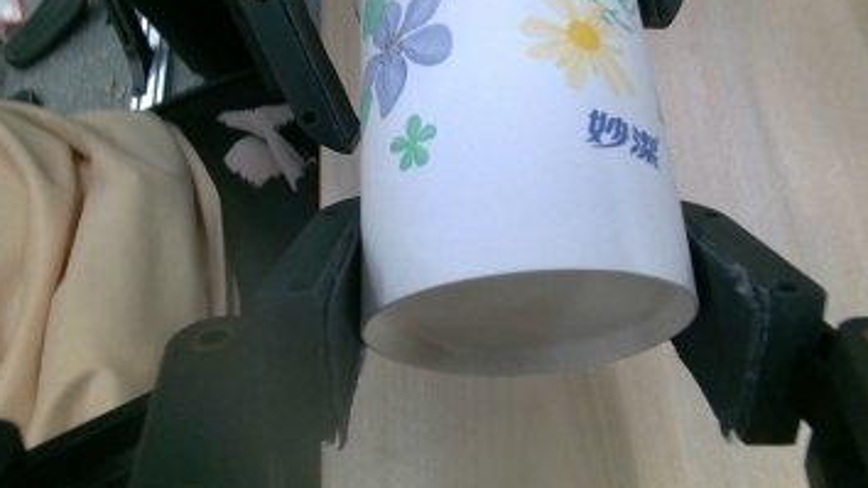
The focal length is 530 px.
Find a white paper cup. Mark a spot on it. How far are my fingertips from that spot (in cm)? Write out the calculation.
Where the fingertips would meet: pixel (509, 233), depth ≈ 11.2 cm
White paper cup: pixel (528, 270), depth ≈ 6.0 cm
Forward = object depth - fingertip depth = 6.0 - 11.2 = -5.2 cm
Right of the fingertips ≈ -0.2 cm
Down from the fingertips ≈ 0.1 cm
Distance = sqrt(forward^2 + right^2 + down^2) = sqrt((-5.2)^2 + (-0.2)^2 + 0.1^2) = 5.2 cm
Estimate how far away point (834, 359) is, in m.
0.063
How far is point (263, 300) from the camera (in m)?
0.063
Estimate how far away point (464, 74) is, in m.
0.067
